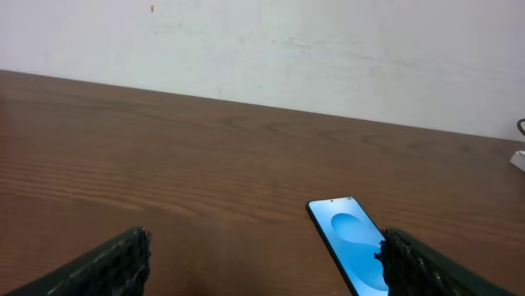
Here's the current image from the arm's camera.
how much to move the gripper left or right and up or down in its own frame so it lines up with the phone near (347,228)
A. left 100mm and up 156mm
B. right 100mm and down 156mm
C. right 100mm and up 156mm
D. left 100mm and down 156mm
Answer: B
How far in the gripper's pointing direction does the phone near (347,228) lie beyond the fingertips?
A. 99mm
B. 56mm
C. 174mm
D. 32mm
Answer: C
